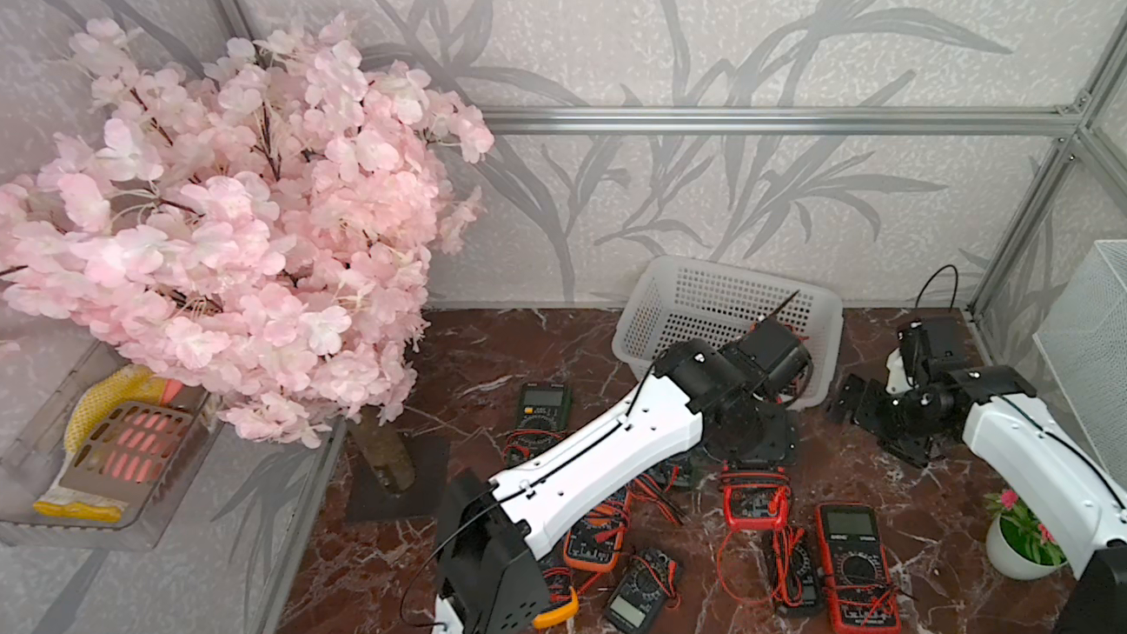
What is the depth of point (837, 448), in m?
1.038
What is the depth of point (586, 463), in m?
0.516
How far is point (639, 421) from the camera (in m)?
0.537
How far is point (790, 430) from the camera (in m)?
0.729
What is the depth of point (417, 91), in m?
0.609
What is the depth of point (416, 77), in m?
0.606
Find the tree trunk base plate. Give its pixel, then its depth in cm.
(427, 493), 97.7 cm
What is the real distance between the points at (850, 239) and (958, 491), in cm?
47.2
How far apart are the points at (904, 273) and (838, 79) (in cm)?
43.4
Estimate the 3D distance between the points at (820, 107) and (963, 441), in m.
0.582
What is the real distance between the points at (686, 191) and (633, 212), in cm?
9.9
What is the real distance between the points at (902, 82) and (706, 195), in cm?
33.9
